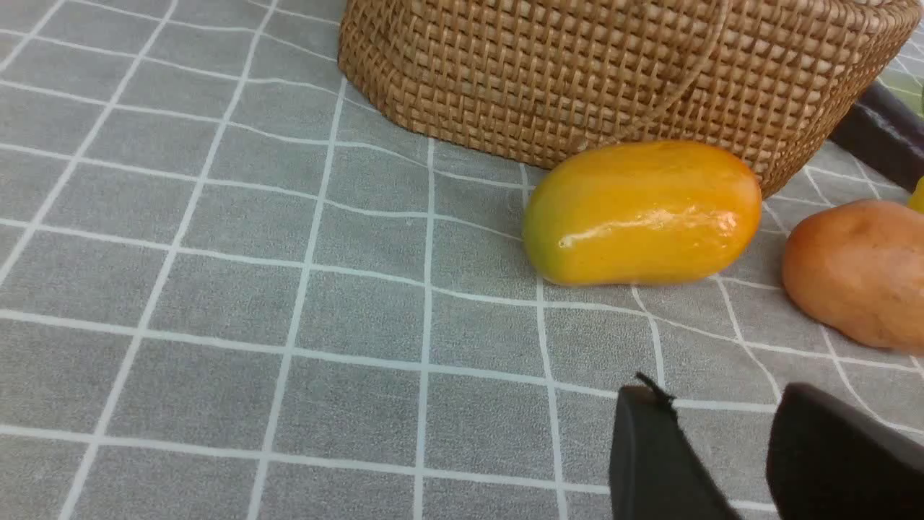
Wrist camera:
Query: I need the length of the mango at (642, 212). Tell me briefly.
Result: 10.1 centimetres.
Query: To grasp the mango at (642, 212), what opening width is needed? Answer in a sentence.
Result: I'd put it at 6.0 centimetres.
